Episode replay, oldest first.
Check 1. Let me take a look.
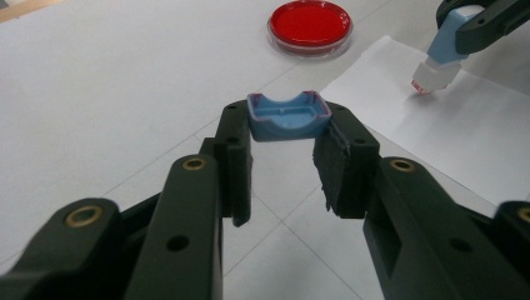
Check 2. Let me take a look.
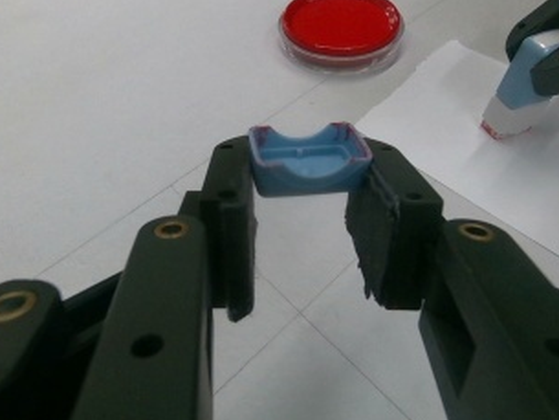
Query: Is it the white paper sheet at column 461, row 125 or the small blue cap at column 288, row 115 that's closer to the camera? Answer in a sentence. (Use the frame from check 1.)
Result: That's the small blue cap.
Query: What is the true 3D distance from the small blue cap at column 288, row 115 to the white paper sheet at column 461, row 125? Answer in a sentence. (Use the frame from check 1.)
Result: It comes to 15.7 cm.
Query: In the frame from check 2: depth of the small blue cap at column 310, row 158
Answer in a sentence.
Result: The small blue cap at column 310, row 158 sits about 10.8 cm away.
